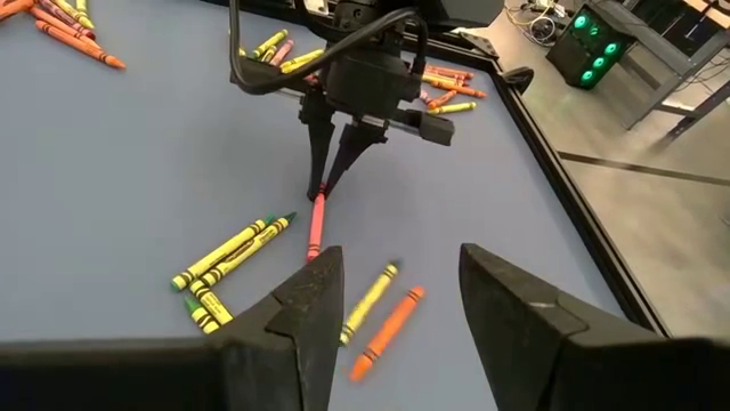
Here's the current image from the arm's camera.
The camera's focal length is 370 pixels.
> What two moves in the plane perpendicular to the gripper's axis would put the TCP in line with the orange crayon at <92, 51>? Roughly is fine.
Left: 271 millimeters and up: 68 millimeters
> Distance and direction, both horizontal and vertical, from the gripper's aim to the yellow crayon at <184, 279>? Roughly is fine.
Left: 130 millimeters and down: 76 millimeters
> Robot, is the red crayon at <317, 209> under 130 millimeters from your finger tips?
Nope
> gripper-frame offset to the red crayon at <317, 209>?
Left: 51 millimeters, down: 60 millimeters and forward: 200 millimeters
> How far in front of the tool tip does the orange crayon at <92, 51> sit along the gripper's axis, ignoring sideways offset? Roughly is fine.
285 millimeters
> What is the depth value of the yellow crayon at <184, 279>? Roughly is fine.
244 millimeters
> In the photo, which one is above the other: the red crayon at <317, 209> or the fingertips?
The red crayon at <317, 209>
